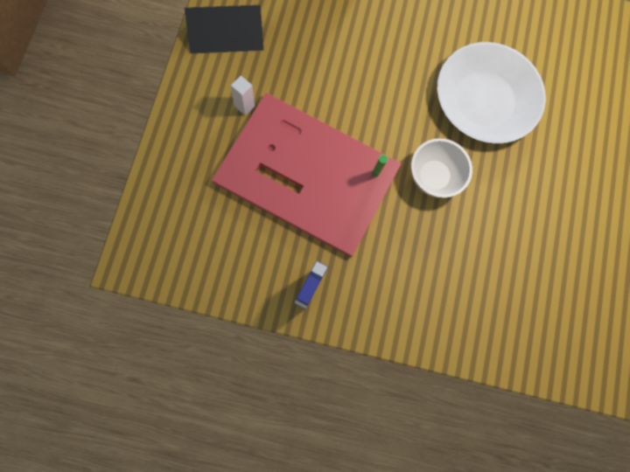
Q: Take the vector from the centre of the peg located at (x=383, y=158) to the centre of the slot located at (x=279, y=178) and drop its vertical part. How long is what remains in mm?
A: around 127 mm
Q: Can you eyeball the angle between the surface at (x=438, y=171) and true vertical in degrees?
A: around 90 deg
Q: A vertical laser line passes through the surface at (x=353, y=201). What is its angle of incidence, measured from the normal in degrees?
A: around 0 deg
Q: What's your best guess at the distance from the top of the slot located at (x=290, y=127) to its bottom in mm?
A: around 4 mm
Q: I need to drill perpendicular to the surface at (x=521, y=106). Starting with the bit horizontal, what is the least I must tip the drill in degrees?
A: around 60 deg
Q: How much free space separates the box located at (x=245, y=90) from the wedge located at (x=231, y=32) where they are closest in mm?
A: around 71 mm
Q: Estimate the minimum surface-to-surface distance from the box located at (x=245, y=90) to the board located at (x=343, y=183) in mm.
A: around 6 mm
